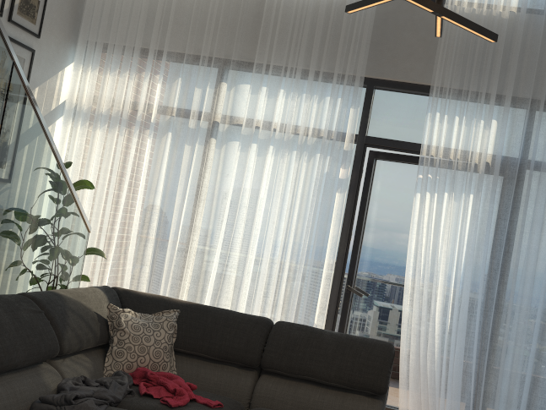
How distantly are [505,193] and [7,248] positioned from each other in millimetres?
3323

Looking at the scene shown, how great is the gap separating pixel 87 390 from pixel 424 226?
291cm

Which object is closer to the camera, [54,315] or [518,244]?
[54,315]

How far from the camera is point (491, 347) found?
5268 millimetres

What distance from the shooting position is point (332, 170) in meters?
5.44

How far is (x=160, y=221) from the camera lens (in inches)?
224

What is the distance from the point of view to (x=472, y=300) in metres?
5.20

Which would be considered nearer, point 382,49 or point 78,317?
point 78,317

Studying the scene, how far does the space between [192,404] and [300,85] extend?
2921 millimetres

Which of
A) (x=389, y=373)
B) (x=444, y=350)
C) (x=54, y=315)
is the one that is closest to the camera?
(x=54, y=315)

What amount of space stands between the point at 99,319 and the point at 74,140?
100 inches

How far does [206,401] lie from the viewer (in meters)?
3.41

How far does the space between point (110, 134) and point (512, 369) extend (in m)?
3.41

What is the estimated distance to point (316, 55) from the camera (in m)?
5.55

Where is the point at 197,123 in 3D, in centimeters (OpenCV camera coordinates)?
(-58, -63, 583)

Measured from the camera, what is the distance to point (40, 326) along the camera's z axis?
3.13 meters

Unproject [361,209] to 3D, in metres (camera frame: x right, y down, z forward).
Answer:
(0.69, 0.03, 5.84)

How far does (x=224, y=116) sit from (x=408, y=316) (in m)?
1.99

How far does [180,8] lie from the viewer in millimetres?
5739

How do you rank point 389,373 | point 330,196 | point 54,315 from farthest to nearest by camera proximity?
point 330,196, point 389,373, point 54,315

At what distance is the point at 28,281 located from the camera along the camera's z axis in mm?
3698

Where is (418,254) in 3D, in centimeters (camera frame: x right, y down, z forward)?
(100, 34, 517)

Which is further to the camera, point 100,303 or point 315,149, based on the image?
point 315,149
